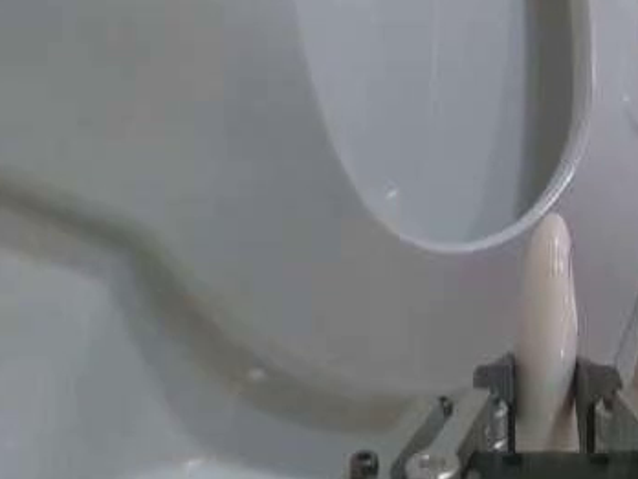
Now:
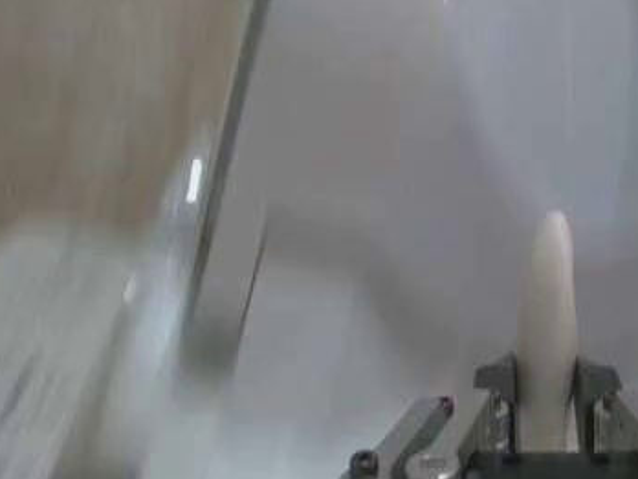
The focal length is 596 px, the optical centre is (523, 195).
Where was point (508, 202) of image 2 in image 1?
[343, 190]
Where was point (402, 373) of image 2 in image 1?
[179, 402]
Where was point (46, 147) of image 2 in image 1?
out of view
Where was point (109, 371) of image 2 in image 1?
out of view
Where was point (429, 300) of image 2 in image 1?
[225, 306]
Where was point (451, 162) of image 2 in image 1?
[268, 127]
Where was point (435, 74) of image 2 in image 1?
[251, 5]
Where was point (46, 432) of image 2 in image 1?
out of view
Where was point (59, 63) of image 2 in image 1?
out of view
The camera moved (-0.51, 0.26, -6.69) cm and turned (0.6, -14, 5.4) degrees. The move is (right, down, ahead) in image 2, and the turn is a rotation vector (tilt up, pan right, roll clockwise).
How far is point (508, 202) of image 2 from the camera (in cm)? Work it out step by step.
Match in image 1: (343, 190)
Lens distortion: small
With the camera's turn undone = (343, 190) rotated by (-0.6, 14, -5.4) degrees = (494, 206)
Shift in x = 494 - 508 = -14 px
Pixels from centre = 494 - 523 = -29 px
Depth = (focal length · move right - pixels from centre · move ahead) / shift = (596 · (-0.51) - (-29) · (-6.69)) / (-14) = (-303.96 - 194.01) / (-14) = -497.97 / (-14) = 35.6 cm
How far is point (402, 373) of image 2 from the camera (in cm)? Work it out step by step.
Match in image 1: (179, 402)
Lens distortion: small, but non-square pixels can throw off triangulation
Depth by eye ≈ 35.8 cm
